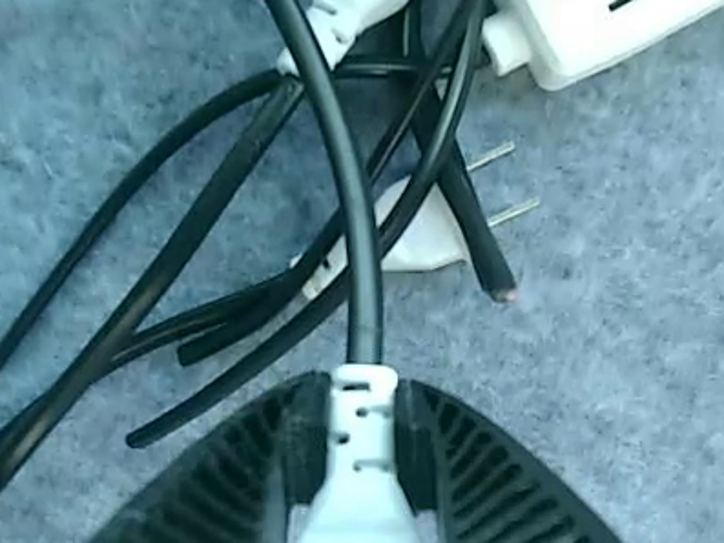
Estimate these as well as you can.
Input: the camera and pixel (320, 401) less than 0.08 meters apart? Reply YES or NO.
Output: NO
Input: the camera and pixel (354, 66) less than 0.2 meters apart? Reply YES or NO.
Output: YES
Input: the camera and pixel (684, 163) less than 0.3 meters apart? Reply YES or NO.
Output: YES
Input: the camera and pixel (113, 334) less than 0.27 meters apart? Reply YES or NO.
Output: YES
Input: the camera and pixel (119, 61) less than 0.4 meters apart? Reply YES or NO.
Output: YES
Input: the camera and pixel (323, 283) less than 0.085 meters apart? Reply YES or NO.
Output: NO
